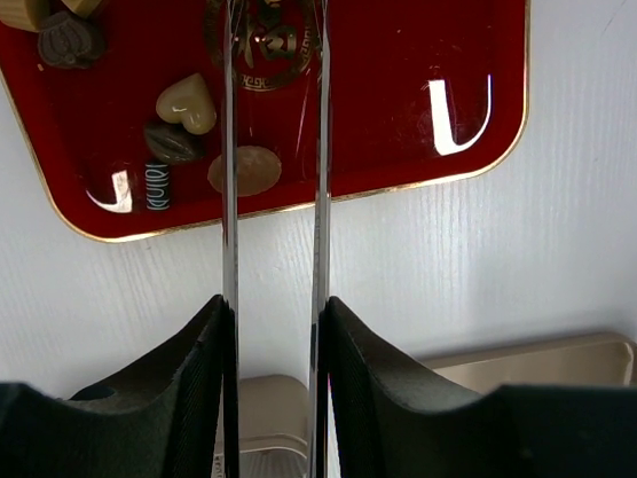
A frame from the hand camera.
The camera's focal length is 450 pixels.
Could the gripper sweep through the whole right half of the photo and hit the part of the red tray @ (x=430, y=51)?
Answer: yes
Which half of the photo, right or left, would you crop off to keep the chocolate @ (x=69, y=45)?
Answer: right
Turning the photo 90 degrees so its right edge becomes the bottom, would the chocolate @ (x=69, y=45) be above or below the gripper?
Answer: above
